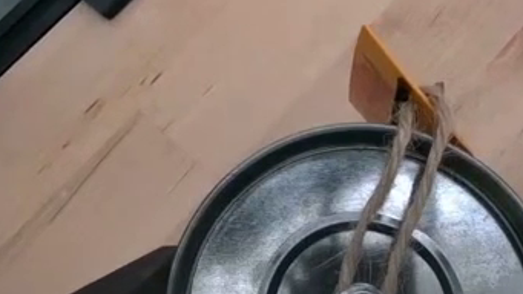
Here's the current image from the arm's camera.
If air were blown at the silver can at 367,291 from the photo's middle outward, which way would the silver can at 367,291 be pushed, right or left? Format: JSON
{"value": "right"}
If this photo were flipped left-to-right, on which side would the orange tag at 376,71 appear, right or left? Format: JSON
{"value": "left"}
